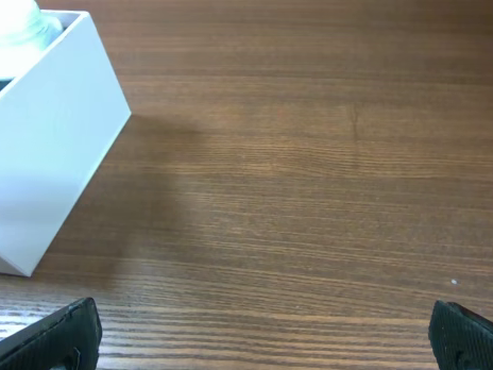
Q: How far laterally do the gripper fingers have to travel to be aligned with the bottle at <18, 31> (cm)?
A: 17.6 cm left
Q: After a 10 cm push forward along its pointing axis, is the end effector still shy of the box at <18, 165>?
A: yes
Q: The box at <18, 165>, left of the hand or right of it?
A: left
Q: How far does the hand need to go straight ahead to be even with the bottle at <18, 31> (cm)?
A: 18.5 cm
